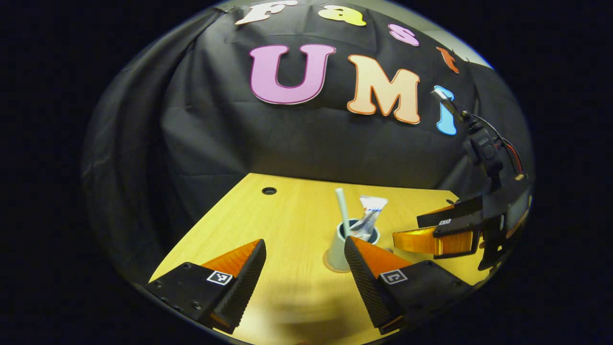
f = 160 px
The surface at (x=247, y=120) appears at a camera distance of 0.51 m.
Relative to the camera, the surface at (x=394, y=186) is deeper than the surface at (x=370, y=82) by 0.20 m.
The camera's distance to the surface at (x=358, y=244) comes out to 0.12 m.
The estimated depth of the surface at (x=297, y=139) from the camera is 0.55 m.
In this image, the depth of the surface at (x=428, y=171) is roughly 0.59 m.
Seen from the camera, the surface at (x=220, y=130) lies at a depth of 0.51 m.
